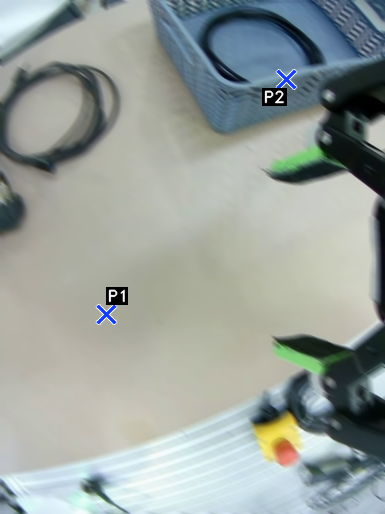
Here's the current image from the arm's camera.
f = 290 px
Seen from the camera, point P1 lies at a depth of 0.319 meters.
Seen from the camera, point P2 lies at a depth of 0.205 meters.
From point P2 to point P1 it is 0.303 meters.
